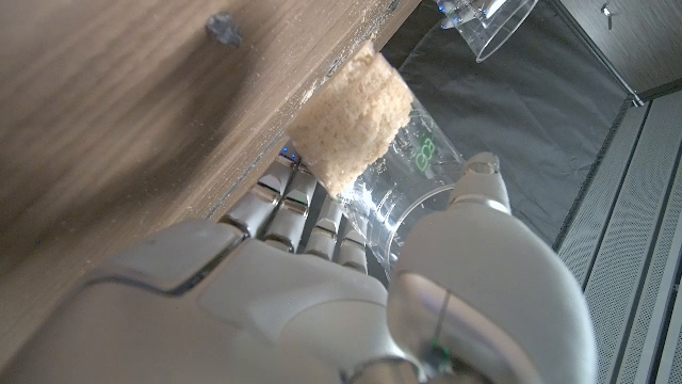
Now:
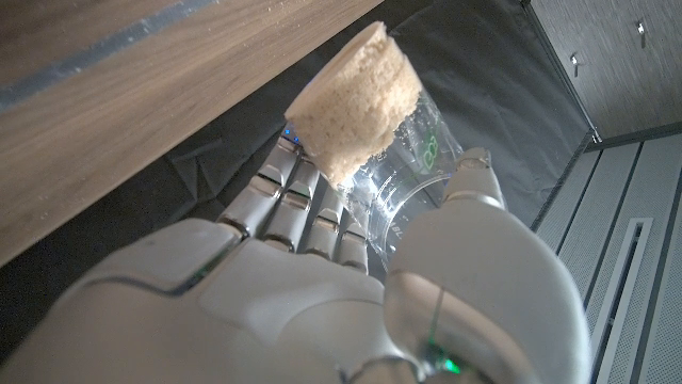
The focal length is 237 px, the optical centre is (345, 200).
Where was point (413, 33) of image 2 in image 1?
[431, 49]
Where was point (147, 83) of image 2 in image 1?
[252, 179]
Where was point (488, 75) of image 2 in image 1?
[509, 68]
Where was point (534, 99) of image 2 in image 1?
[561, 80]
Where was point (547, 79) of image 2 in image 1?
[573, 55]
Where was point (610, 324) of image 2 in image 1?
[676, 290]
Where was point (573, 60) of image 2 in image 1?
[605, 11]
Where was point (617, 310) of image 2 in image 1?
out of view
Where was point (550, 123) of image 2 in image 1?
[581, 99]
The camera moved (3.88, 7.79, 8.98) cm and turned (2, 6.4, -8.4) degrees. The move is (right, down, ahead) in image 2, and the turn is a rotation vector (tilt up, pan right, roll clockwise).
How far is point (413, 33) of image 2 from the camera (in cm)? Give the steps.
Same point in image 1: (431, 49)
Lens distortion: small, but non-square pixels can throw off triangulation
Estimated depth ≈ 67.1 cm
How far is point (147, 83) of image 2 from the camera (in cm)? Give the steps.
Same point in image 1: (252, 179)
Lens distortion: small, but non-square pixels can throw off triangulation
Estimated depth ≈ 26.1 cm
